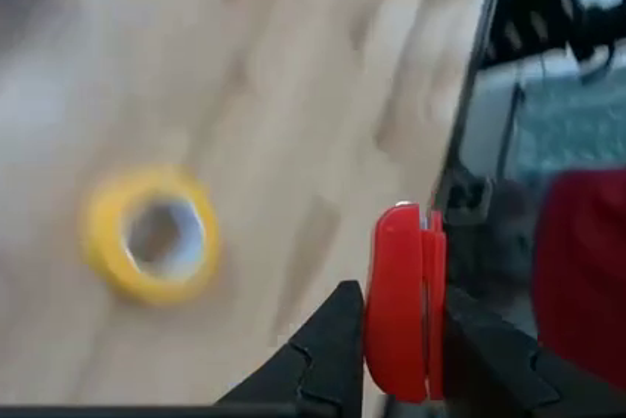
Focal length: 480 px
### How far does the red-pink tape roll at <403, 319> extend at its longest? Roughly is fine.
0.04 m.

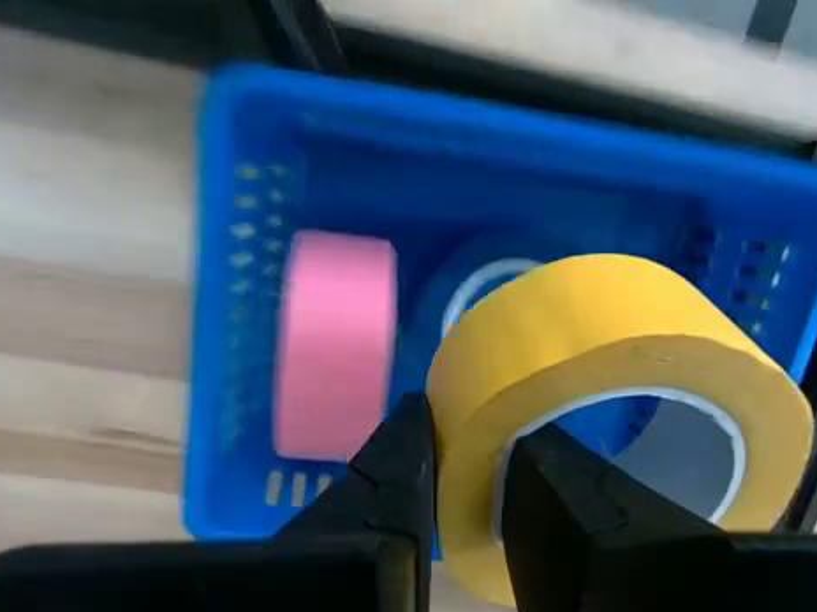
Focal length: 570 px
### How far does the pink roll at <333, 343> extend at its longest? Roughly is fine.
0.05 m.

